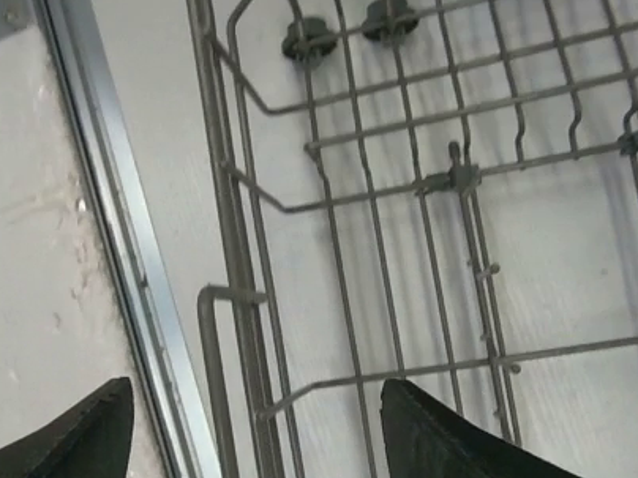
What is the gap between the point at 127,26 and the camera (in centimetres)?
44.9

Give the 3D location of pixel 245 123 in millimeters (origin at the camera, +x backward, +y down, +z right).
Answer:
(-423, -77, -50)

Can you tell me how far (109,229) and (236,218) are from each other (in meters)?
0.20

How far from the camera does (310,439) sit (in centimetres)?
39.5

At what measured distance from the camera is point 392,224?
40.5 centimetres

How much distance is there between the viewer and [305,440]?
396 mm

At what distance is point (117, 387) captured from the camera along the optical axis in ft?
0.44

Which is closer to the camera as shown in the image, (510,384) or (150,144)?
(510,384)

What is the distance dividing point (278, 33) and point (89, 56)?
0.14 meters

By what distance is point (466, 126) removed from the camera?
37.7cm

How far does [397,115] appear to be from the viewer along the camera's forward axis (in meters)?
0.41

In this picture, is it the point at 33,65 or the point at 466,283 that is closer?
the point at 466,283

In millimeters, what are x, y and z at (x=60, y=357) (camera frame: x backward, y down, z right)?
(-418, 83, -182)

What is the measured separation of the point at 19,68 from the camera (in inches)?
17.75

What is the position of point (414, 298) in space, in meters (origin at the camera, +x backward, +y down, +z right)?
(-0.397, 0.038, 0.060)

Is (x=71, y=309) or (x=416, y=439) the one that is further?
(x=71, y=309)

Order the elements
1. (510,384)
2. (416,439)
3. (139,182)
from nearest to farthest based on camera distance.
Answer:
(416,439) < (510,384) < (139,182)

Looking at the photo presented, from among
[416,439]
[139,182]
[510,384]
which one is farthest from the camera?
[139,182]

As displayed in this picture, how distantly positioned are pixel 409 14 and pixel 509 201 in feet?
0.43

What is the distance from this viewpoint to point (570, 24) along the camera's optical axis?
0.41 m

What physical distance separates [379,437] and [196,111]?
0.25 meters

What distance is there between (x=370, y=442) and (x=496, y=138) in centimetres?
20.6

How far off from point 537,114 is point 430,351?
0.525 ft
